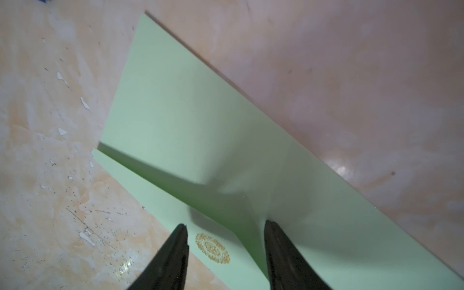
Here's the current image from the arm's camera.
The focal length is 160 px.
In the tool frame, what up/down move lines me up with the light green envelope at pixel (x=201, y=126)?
Move 5.0 centimetres up.
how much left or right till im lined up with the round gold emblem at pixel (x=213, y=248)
That's 1.0 centimetres to the left.
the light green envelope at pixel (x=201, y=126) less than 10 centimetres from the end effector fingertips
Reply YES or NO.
YES
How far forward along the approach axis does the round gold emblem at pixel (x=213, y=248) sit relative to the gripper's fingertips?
About 1.0 centimetres along the axis.
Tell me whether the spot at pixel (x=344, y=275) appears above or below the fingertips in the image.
The spot at pixel (x=344, y=275) appears below the fingertips in the image.
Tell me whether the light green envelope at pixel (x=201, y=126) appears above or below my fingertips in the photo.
The light green envelope at pixel (x=201, y=126) appears above the fingertips in the photo.
